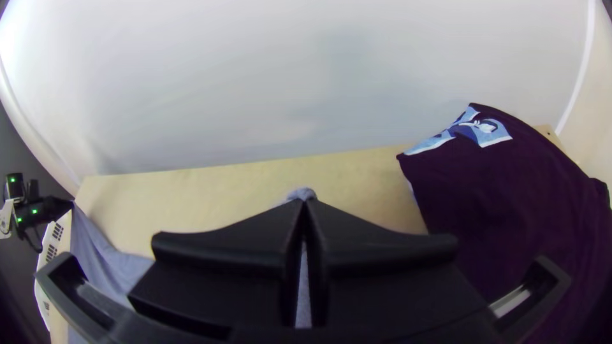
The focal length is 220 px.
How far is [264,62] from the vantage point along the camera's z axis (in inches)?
10.82

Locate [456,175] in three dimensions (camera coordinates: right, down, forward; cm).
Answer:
(11.6, 2.3, 14.1)

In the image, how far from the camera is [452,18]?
19.9cm

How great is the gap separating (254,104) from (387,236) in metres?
0.309

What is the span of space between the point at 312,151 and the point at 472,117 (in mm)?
270

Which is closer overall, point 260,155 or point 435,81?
point 435,81

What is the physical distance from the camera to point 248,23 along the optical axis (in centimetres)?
23.4

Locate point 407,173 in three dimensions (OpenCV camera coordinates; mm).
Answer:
(79, 22, 158)

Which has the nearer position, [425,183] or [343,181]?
[425,183]

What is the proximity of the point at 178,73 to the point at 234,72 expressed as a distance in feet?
0.319

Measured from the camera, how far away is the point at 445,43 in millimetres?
228

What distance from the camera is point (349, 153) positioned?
0.263 meters

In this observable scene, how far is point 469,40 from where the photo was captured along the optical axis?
21.5 centimetres

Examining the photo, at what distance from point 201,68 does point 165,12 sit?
10.6cm

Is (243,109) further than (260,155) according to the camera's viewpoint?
No

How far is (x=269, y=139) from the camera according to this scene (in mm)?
380

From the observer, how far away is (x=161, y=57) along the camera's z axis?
263mm
